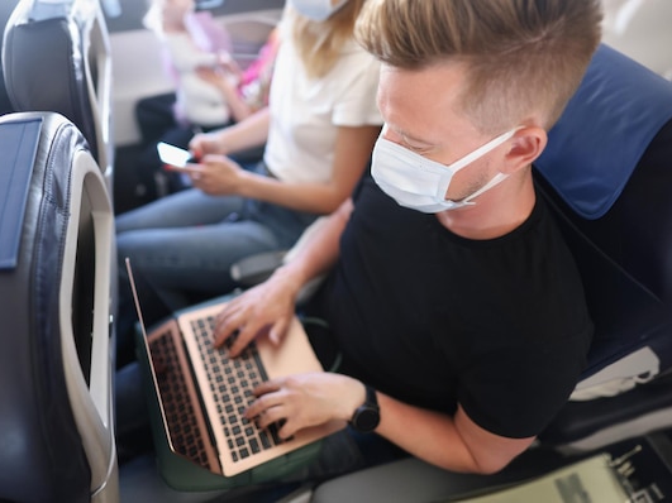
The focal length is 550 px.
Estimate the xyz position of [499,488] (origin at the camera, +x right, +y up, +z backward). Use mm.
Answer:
(281, -410, -966)

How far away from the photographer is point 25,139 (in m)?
0.64

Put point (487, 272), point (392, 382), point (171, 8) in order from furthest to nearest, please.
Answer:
point (171, 8), point (392, 382), point (487, 272)

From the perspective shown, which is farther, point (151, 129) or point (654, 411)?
point (151, 129)

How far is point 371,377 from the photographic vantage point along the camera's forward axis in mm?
1147

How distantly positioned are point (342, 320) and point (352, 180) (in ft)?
1.14

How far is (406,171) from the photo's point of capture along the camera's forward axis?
0.87 metres

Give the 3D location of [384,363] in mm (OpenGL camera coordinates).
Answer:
(94, -221, -1095)

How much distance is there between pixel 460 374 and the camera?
0.95m

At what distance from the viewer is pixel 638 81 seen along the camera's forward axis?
2.90 feet

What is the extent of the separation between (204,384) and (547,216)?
70 cm

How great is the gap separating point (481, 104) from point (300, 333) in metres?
0.61

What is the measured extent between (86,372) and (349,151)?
0.76 meters

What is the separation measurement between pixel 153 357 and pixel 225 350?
0.15 metres

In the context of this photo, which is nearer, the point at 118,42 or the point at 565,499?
the point at 565,499

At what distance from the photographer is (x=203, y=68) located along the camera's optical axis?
196cm

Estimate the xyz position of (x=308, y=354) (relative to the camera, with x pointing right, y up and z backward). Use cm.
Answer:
(-6, -21, -112)

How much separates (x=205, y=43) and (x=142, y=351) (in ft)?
4.17

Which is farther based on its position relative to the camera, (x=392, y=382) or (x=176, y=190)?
(x=176, y=190)

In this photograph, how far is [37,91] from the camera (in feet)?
2.98

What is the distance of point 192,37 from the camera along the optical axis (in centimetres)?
193

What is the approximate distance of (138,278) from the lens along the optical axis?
1.40 metres

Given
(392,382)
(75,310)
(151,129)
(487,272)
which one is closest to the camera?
(75,310)
